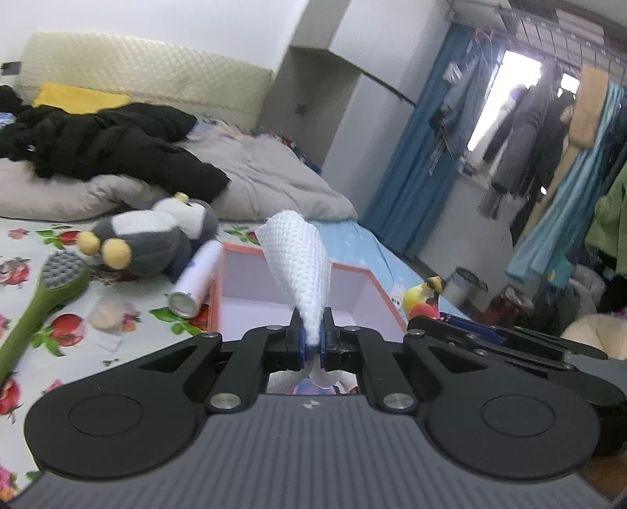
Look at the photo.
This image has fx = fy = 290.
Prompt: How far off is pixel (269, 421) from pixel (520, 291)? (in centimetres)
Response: The distance is about 230.9 centimetres.

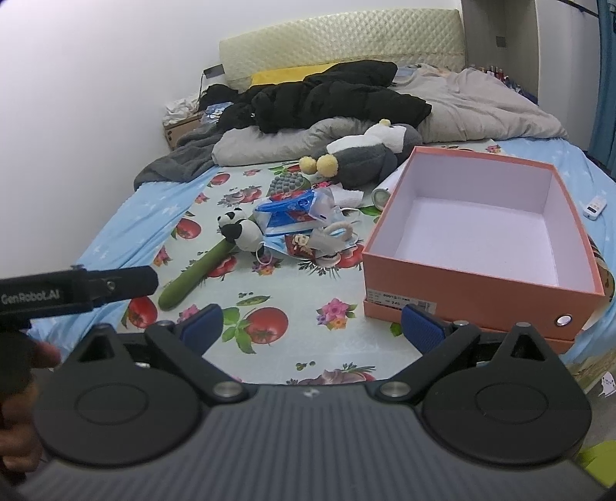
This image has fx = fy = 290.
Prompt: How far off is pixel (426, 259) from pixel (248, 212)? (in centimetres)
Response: The distance is about 43.6 centimetres.

